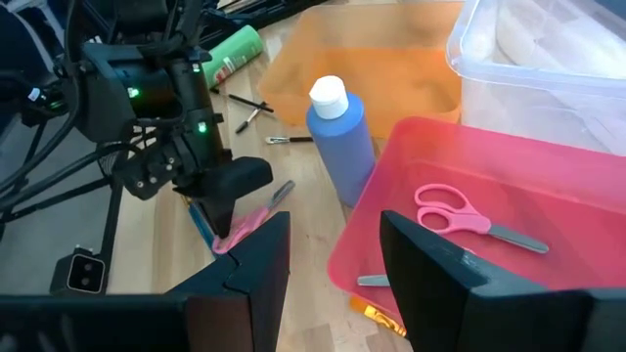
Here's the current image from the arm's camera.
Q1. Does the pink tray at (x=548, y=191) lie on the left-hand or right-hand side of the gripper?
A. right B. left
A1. A

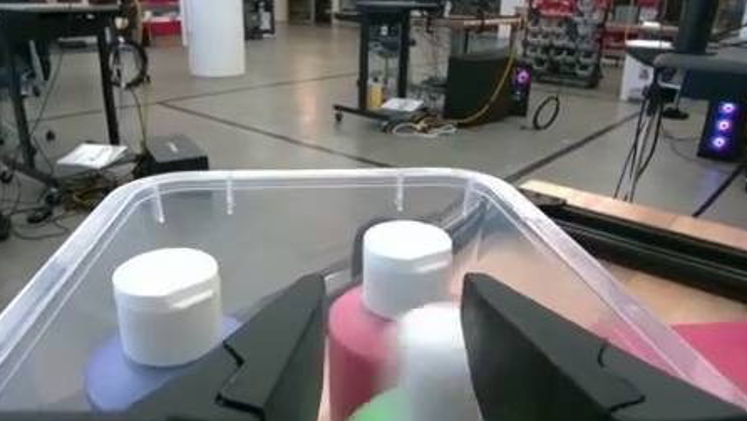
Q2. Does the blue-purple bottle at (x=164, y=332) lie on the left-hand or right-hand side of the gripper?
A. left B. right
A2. A

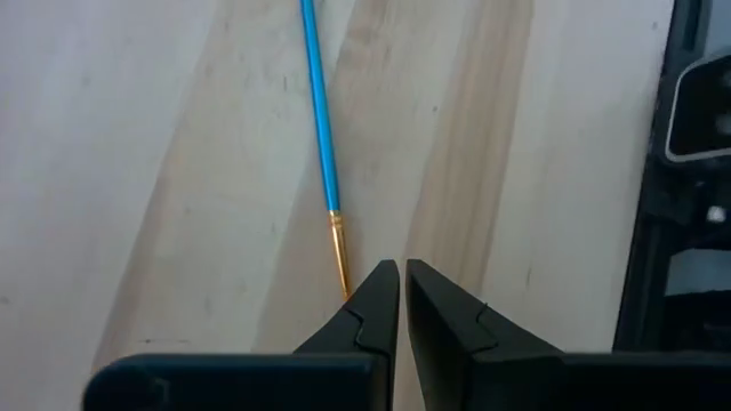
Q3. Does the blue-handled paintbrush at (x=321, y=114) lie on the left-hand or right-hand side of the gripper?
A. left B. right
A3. A

